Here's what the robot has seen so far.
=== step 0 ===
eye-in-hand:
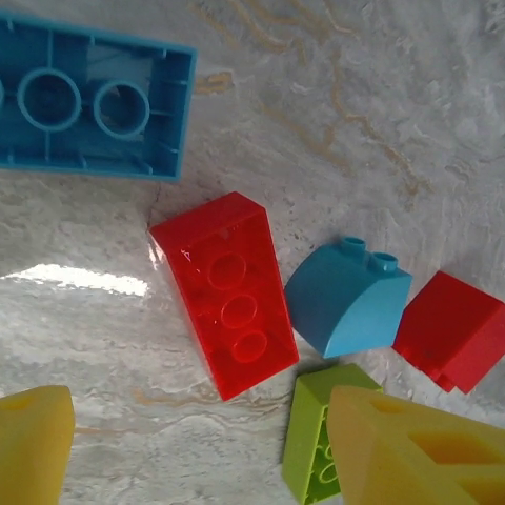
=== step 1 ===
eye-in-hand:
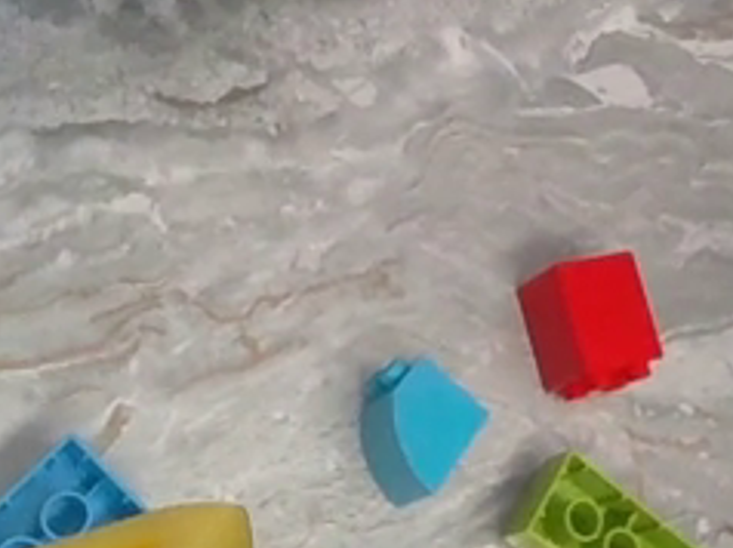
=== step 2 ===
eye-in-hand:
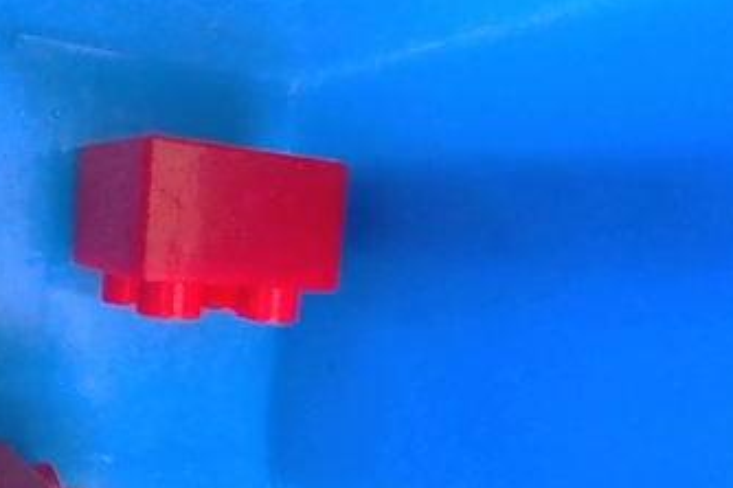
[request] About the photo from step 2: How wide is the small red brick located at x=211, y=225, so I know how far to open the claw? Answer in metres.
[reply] 0.024 meters
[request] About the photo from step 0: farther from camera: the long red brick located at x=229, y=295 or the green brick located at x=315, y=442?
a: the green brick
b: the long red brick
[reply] a
